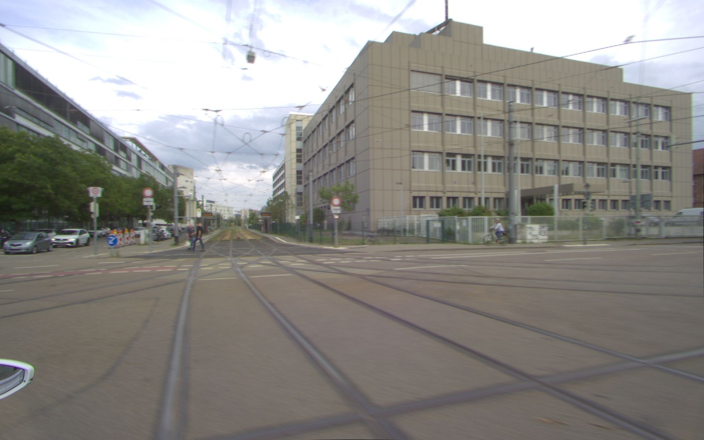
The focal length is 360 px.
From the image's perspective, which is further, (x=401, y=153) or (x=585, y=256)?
(x=401, y=153)

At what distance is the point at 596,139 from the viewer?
5294 cm

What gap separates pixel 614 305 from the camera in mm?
6455

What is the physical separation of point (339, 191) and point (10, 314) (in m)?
24.4

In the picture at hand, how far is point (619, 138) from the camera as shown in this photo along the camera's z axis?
54497 mm

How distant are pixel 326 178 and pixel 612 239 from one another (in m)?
42.2

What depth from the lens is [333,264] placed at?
13.9 metres

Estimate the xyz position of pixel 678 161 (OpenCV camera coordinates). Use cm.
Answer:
(5286, -1010, 5827)

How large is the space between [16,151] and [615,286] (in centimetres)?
4364

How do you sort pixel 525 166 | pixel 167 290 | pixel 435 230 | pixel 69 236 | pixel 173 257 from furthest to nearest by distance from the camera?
pixel 525 166, pixel 69 236, pixel 435 230, pixel 173 257, pixel 167 290

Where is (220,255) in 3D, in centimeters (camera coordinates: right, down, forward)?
(-708, 146, 1935)

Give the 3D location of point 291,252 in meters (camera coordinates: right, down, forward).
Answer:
(-3.51, 1.43, 20.86)

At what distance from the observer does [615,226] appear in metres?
31.8

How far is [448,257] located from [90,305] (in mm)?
13245

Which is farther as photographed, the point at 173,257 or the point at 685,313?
the point at 173,257

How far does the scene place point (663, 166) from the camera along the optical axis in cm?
5700

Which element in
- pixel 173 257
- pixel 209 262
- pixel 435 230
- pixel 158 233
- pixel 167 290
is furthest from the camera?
pixel 158 233

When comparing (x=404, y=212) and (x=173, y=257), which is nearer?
(x=173, y=257)

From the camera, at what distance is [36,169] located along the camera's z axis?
108 feet

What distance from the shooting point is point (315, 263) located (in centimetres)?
1468

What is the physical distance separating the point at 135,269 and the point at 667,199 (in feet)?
240

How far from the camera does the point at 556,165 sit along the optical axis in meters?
50.6

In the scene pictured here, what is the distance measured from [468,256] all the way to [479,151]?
32732 mm
